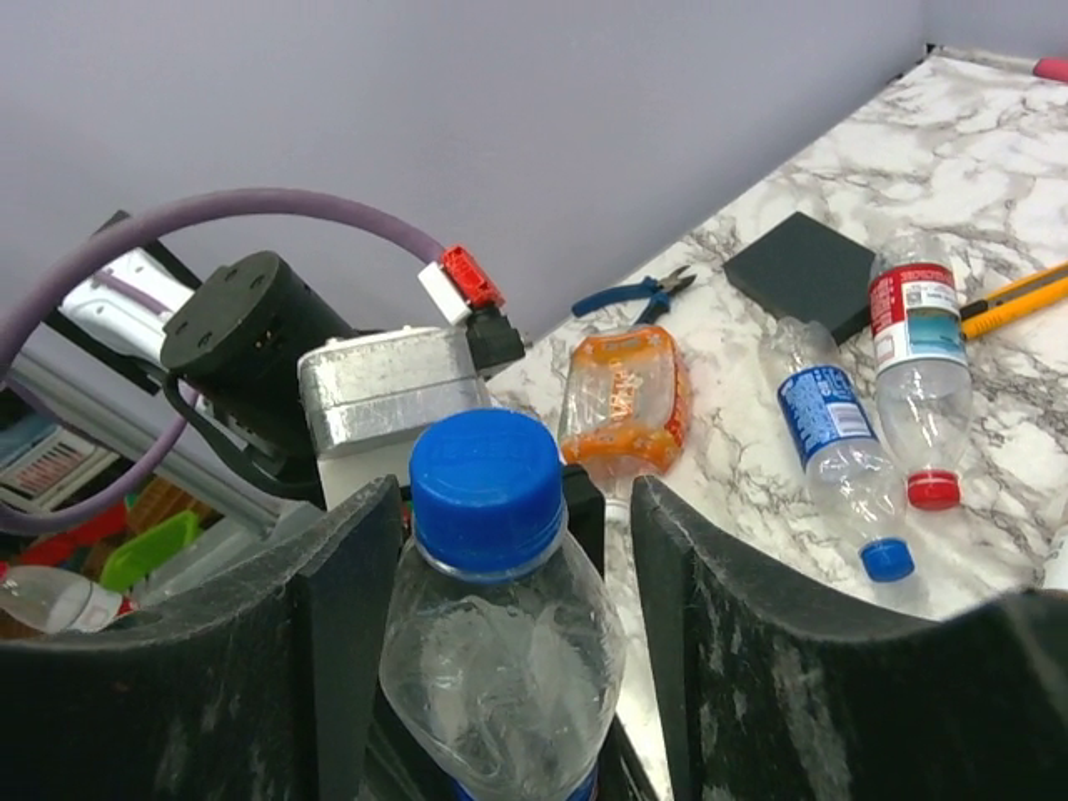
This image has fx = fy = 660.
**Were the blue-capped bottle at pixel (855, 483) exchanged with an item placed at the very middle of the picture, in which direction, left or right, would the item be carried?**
right

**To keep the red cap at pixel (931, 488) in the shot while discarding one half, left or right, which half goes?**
left

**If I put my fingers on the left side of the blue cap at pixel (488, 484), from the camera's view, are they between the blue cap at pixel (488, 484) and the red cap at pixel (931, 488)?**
no

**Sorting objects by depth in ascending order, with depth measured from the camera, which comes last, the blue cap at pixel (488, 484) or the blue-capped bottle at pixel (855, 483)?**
the blue-capped bottle

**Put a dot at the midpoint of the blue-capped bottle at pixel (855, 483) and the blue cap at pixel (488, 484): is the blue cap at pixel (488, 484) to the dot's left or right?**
left

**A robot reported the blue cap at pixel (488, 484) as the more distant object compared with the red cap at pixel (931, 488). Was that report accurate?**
no

